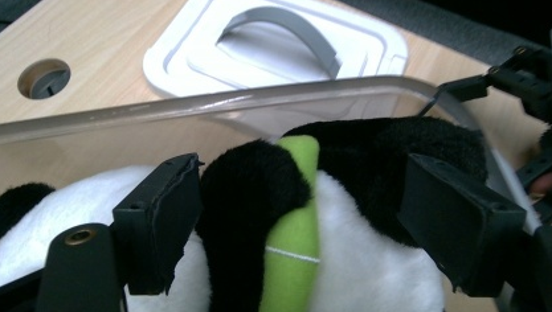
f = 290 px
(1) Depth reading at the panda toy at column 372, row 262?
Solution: The panda toy at column 372, row 262 is at a depth of 113 millimetres.
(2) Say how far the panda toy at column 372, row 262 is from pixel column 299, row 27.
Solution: distance from the panda toy at column 372, row 262 to pixel column 299, row 27 is roughly 214 millimetres
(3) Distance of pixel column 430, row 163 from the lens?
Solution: Pixel column 430, row 163 has a depth from the camera of 87 millimetres.
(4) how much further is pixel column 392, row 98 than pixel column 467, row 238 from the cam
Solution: Along the optical axis, pixel column 392, row 98 is offset behind pixel column 467, row 238 by 67 millimetres.
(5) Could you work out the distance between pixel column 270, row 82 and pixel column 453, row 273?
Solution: The distance separating pixel column 270, row 82 and pixel column 453, row 273 is roughly 235 millimetres.
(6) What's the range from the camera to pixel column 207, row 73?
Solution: Relative to the camera, pixel column 207, row 73 sits at a depth of 282 millimetres.
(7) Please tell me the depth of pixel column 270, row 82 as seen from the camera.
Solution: The distance between the lens and pixel column 270, row 82 is 278 millimetres.
